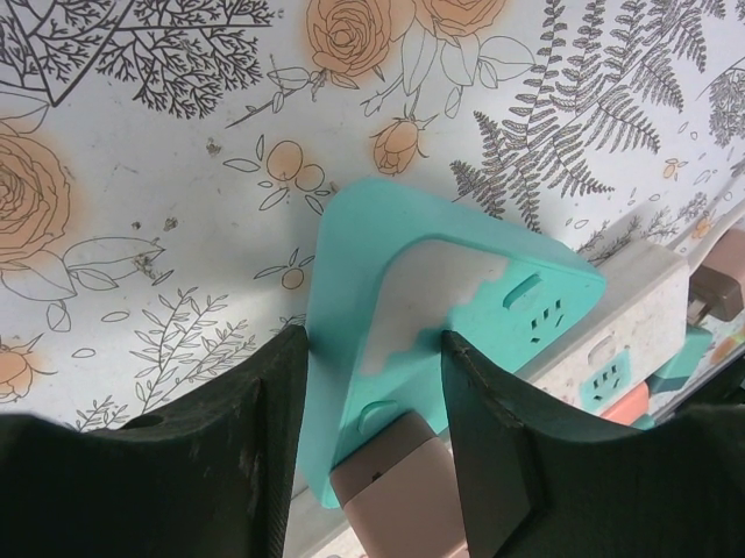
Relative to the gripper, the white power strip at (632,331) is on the right.
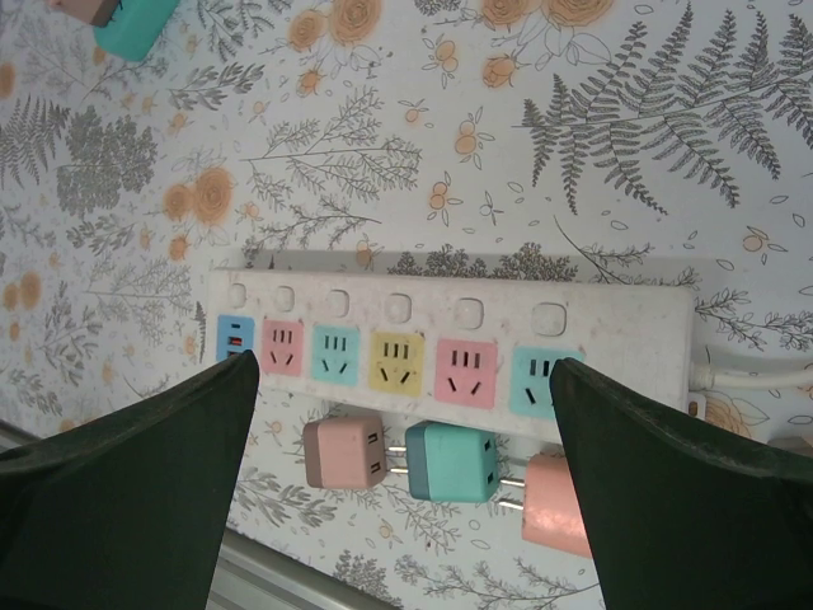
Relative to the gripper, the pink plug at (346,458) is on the left.
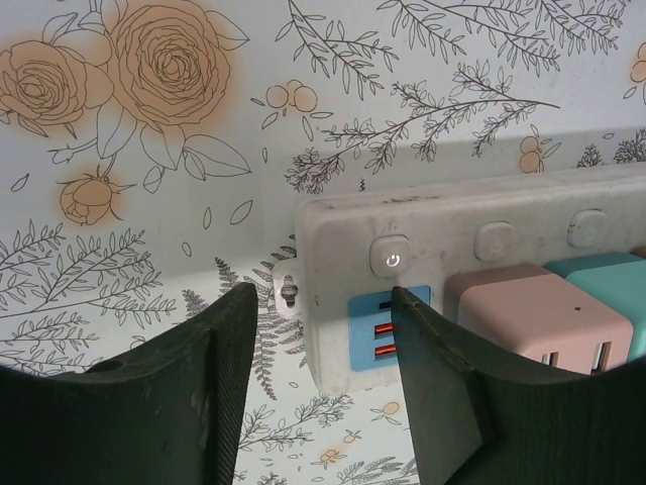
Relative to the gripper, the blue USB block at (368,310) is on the right.
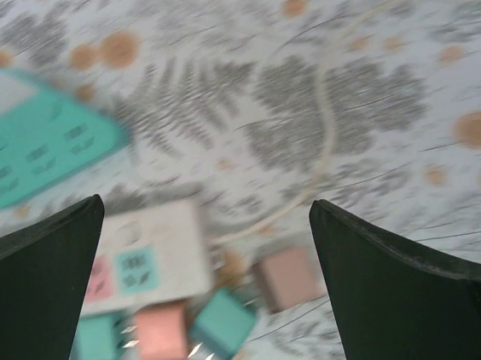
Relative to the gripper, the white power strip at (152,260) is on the left.
